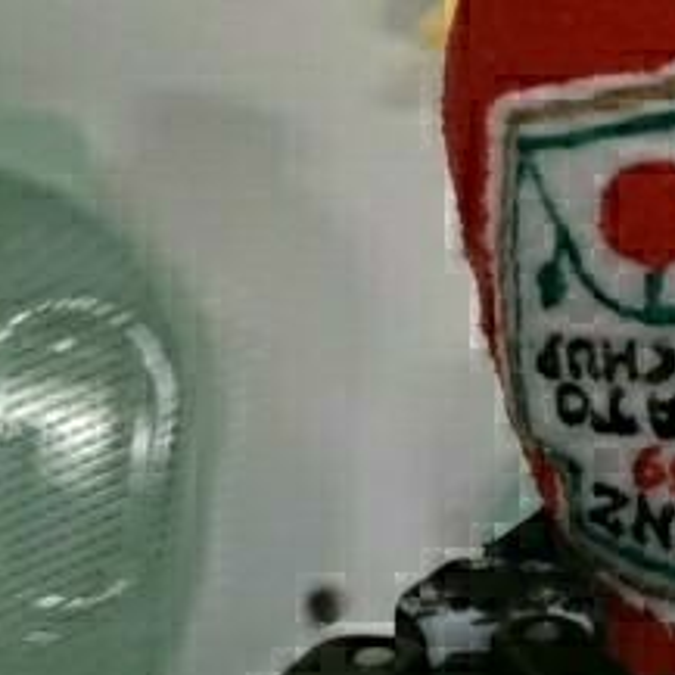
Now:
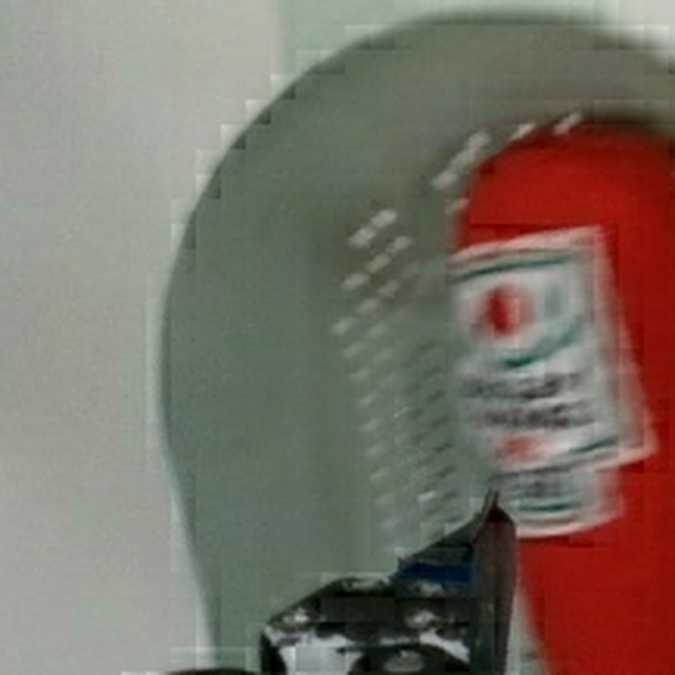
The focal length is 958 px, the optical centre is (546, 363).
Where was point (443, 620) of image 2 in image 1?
on the gripper
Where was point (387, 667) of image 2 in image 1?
on the gripper
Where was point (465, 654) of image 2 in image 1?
on the gripper
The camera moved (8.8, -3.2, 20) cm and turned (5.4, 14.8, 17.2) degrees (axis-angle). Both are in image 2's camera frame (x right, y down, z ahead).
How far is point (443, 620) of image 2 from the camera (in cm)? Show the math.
Match in image 1: it moves with the camera, so can't triangulate
Depth ≈ 11.4 cm
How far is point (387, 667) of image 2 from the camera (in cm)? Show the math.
Match in image 1: it moves with the camera, so can't triangulate
Depth ≈ 10.2 cm
